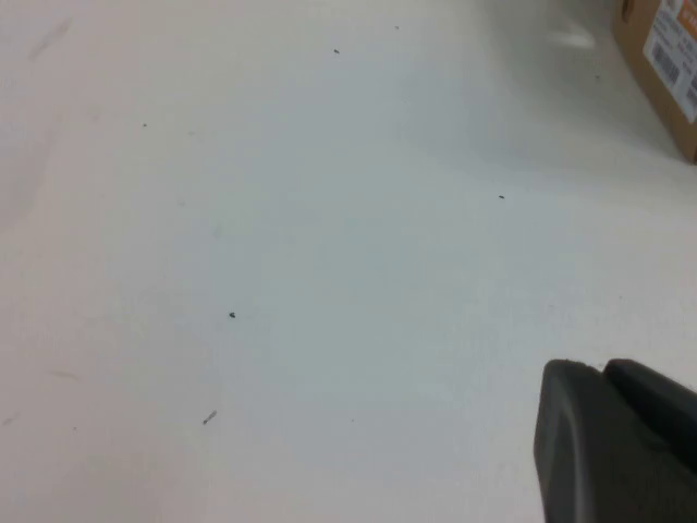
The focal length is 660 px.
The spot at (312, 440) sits 24.1 centimeters from the camera.
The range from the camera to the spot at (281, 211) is 33.5 centimeters.
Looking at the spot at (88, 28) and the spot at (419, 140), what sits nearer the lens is the spot at (419, 140).
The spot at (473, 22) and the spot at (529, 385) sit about 36.3 centimeters from each other.
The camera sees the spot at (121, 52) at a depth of 43.8 centimeters.
